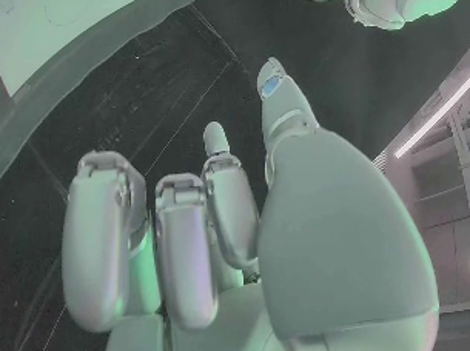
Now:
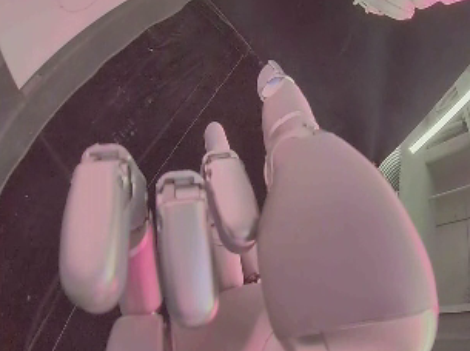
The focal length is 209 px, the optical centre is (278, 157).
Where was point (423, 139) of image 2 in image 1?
[408, 144]
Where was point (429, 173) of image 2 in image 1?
[414, 177]
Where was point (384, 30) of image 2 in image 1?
[369, 35]
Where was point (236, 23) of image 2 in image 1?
[221, 31]
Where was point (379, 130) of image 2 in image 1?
[363, 135]
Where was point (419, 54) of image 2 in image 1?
[402, 61]
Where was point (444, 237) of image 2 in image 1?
[431, 240]
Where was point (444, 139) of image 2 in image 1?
[429, 143]
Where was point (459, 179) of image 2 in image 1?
[445, 182]
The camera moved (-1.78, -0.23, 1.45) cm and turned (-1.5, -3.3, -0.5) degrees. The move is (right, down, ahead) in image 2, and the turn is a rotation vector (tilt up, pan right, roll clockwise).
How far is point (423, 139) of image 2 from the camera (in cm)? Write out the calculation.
Same point in image 1: (408, 144)
Lens distortion: too large to triangulate
Estimated depth ≈ 203.8 cm
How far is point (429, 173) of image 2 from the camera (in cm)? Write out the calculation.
Same point in image 1: (414, 177)
Lens distortion: too large to triangulate
Estimated depth ≈ 232.8 cm
